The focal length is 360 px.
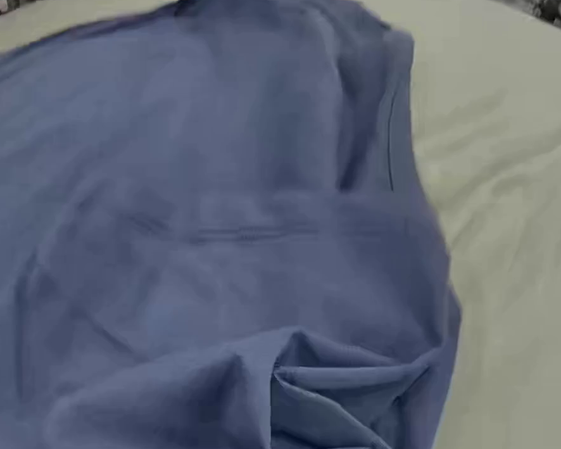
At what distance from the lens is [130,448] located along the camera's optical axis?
3.93 inches

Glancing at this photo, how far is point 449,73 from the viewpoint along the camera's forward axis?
29.5 cm

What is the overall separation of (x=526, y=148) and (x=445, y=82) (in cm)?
9.6

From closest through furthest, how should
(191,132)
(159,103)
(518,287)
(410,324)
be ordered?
(410,324), (518,287), (191,132), (159,103)

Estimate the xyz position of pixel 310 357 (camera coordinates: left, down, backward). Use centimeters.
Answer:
(-0.9, 4.3, -11.1)

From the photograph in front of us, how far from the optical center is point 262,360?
0.106 meters

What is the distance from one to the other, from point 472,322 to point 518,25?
2.336 feet

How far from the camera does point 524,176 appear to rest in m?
0.198

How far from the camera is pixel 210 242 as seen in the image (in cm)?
15.1

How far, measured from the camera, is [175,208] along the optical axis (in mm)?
165

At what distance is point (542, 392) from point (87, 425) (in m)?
0.177

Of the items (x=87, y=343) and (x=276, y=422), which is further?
(x=87, y=343)

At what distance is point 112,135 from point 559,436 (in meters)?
0.279

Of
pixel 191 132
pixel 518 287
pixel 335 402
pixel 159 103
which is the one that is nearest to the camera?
pixel 335 402

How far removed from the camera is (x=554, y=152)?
0.224 m

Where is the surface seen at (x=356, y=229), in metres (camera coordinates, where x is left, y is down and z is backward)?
(-0.031, 0.002, -0.145)

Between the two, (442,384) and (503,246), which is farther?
(503,246)

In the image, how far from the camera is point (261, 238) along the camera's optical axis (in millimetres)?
149

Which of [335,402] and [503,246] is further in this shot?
[503,246]

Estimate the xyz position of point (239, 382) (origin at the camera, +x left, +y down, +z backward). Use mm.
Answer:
(14, 47, -102)

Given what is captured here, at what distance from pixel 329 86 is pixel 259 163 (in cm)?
7.6

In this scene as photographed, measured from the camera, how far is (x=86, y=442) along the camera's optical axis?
0.099 metres

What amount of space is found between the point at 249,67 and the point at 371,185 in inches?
5.69
